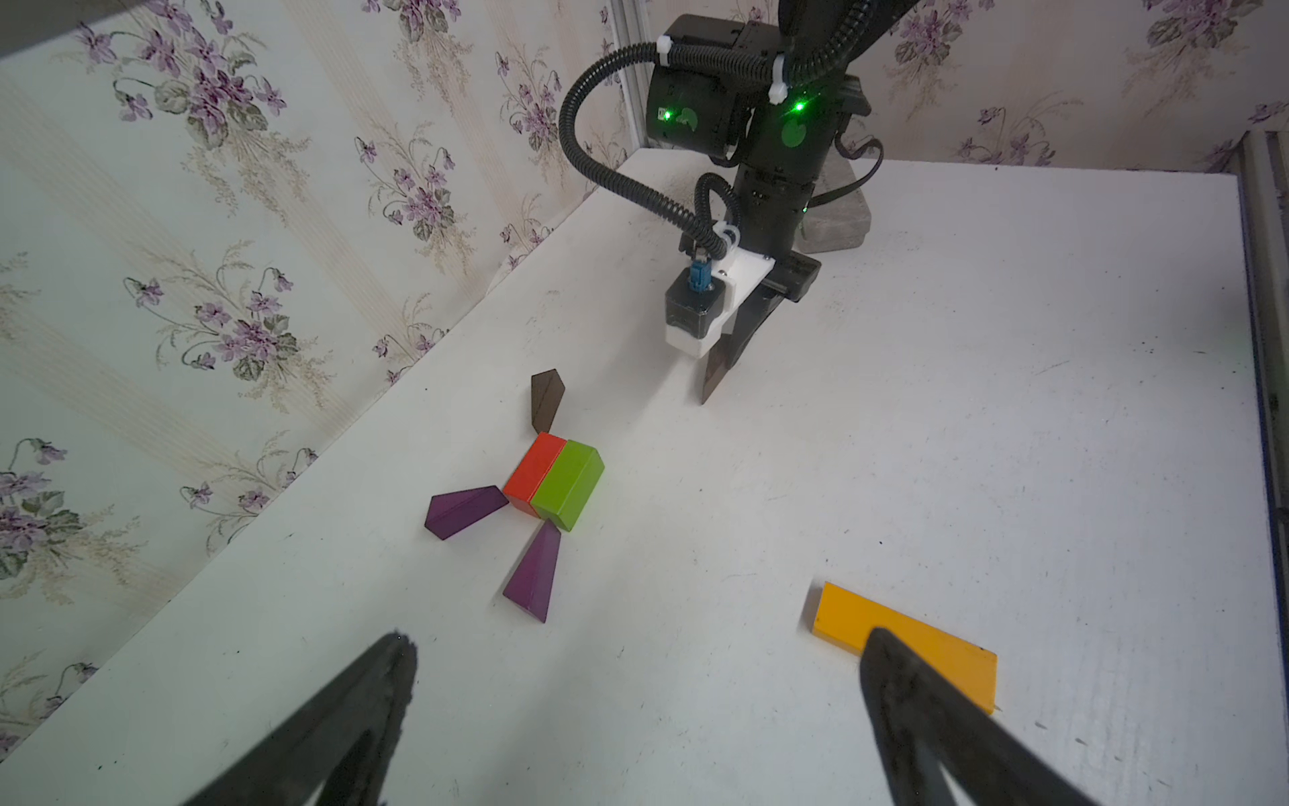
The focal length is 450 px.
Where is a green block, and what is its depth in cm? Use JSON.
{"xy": [566, 488], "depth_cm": 35.7}
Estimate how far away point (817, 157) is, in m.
0.296
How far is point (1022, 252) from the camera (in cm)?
43.6
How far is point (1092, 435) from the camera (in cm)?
31.8
